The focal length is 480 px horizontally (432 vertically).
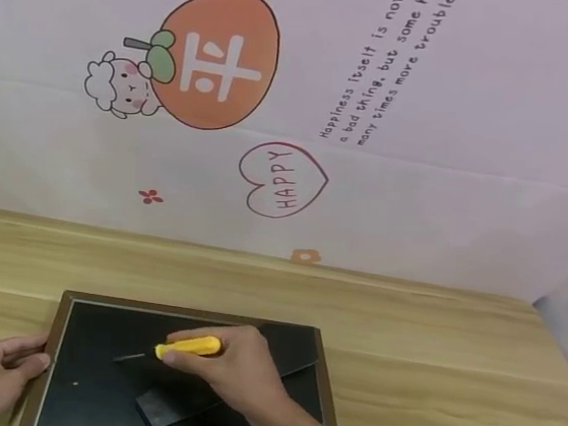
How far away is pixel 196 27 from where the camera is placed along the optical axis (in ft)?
1.526

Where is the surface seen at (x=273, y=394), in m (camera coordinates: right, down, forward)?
(-0.009, 0.175, 0.420)

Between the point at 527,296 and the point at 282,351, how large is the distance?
0.451 m

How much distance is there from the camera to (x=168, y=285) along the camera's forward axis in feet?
1.990

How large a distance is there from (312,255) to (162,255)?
22.7cm

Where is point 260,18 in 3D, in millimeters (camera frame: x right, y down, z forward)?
(-24, -199, 466)

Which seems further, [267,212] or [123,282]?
[267,212]

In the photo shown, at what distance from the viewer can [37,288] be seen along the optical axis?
55.3 centimetres

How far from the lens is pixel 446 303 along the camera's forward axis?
782mm

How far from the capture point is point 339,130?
22.18 inches

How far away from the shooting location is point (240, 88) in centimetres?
51.4

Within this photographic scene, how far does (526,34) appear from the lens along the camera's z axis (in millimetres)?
503

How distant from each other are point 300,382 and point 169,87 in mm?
401

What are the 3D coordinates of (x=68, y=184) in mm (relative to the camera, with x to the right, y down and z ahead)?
(-288, -45, 617)

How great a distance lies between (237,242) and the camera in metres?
0.717

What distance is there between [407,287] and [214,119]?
0.424 metres

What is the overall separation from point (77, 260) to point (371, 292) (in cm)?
41.9

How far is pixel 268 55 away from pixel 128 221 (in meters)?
0.331

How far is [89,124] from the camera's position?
0.538 metres
